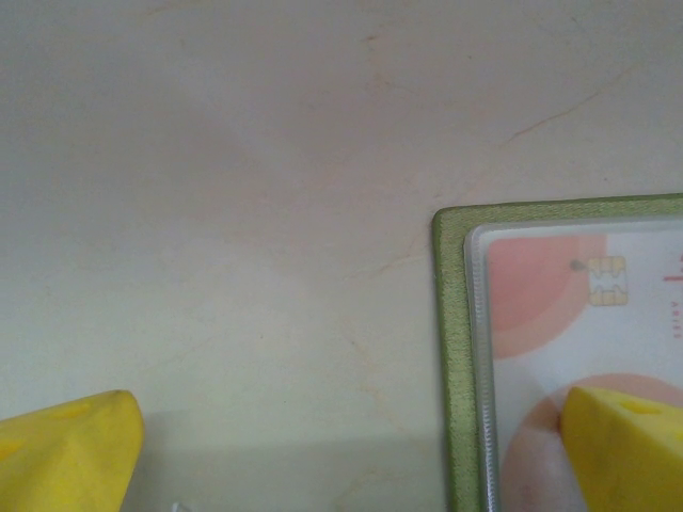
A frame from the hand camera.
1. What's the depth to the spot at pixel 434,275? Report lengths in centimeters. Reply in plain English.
The estimated depth of the spot at pixel 434,275 from the camera is 10.5 cm.
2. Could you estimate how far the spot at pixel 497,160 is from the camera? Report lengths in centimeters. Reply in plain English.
The depth of the spot at pixel 497,160 is 10.6 cm.
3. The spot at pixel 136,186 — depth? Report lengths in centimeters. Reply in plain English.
Relative to the camera, the spot at pixel 136,186 sits at a depth of 11.0 cm.
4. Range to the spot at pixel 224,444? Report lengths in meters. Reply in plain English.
The depth of the spot at pixel 224,444 is 0.105 m.
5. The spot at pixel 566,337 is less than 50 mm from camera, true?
no
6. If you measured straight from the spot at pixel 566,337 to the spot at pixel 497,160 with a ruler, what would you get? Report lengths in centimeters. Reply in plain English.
As the crow flies, the spot at pixel 566,337 to the spot at pixel 497,160 is 4.6 cm.
